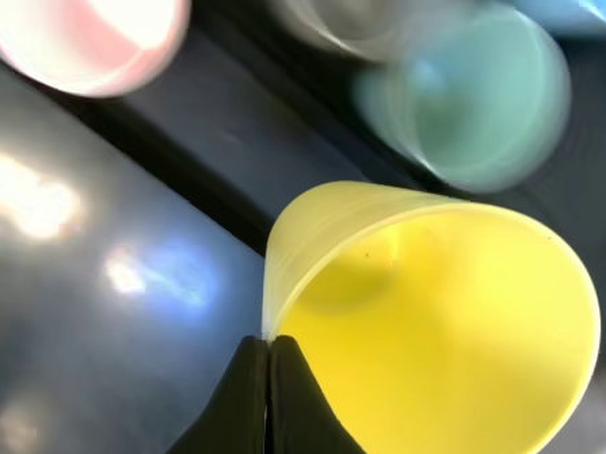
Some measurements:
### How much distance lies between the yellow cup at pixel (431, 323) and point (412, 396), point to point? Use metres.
about 0.027 metres

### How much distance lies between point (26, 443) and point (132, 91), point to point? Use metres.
about 0.249 metres

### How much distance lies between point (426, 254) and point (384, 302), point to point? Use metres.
about 0.025 metres

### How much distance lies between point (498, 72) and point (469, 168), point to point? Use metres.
about 0.059 metres

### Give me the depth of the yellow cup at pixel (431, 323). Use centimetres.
about 15.9 centimetres

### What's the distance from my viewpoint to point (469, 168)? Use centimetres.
about 28.9 centimetres

